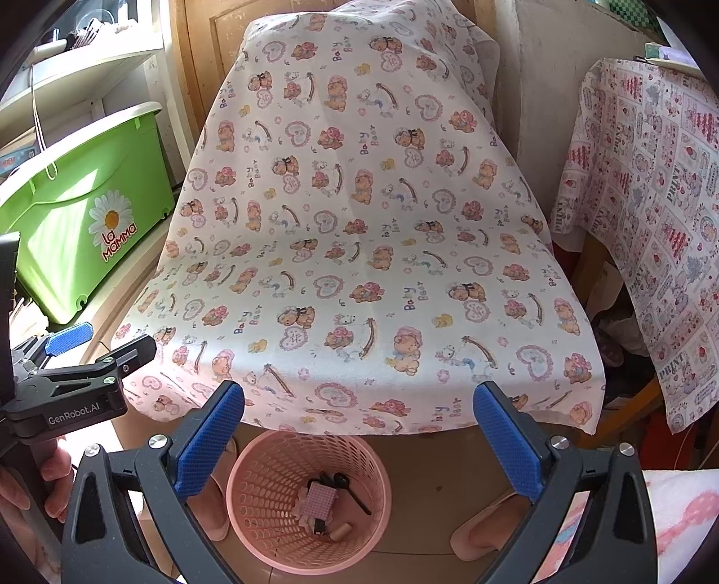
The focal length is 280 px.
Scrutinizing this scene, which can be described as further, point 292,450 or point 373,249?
point 292,450

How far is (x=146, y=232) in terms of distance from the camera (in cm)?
44.2

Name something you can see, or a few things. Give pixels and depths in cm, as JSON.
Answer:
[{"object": "pink checked scrap", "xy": [318, 500], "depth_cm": 44.6}, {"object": "small pale spool", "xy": [340, 533], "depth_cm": 40.2}]

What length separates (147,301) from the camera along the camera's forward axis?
1.047 ft

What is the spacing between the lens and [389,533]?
0.402m

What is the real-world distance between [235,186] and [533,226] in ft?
1.490

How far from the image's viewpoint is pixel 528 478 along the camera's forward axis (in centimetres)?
5.6

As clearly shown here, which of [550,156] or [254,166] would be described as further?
[550,156]

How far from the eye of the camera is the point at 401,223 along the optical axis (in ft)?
1.200

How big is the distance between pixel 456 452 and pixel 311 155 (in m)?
0.613

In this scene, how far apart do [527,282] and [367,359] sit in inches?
7.63

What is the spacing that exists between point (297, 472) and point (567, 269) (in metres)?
0.724

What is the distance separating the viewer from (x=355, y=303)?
0.877ft

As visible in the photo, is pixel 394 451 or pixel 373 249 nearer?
pixel 373 249

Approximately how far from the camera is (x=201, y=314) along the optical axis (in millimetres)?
283

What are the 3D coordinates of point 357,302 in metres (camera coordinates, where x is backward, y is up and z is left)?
(-0.268, 0.001, 0.001)

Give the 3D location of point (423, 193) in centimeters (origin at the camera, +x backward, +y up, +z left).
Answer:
(-35.1, 14.9, -8.7)

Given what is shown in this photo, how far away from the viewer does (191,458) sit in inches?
2.40
